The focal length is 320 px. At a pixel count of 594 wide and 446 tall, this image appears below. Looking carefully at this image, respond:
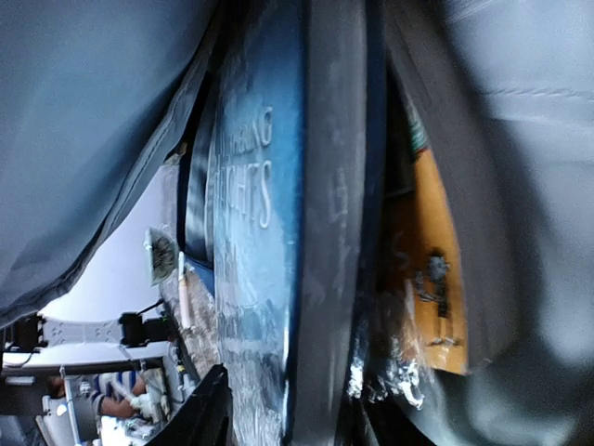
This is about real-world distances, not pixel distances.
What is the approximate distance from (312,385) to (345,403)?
0.039 feet

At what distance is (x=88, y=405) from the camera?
3.195 ft

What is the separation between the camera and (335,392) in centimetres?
7.7

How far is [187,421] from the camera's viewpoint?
2.56 inches

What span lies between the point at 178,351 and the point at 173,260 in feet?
0.837

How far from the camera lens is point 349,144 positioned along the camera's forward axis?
78 millimetres

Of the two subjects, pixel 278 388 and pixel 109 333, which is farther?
pixel 109 333

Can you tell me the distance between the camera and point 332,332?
76 mm

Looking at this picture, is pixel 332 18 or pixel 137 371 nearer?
pixel 332 18

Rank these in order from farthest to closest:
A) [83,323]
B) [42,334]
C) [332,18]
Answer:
[83,323] > [42,334] > [332,18]

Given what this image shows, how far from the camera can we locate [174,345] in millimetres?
716

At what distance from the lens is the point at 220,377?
90 millimetres

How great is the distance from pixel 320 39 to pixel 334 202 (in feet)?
0.136

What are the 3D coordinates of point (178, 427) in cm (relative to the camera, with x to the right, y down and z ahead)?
(-2.6, 4.8, 6.2)

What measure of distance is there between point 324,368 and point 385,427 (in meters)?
0.022

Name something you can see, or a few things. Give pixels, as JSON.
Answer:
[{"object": "blue book", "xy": [260, 231]}, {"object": "orange book", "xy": [427, 260]}]

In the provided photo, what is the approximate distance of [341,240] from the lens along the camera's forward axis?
75mm

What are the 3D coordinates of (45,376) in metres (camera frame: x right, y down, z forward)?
(-0.780, 0.493, 0.732)
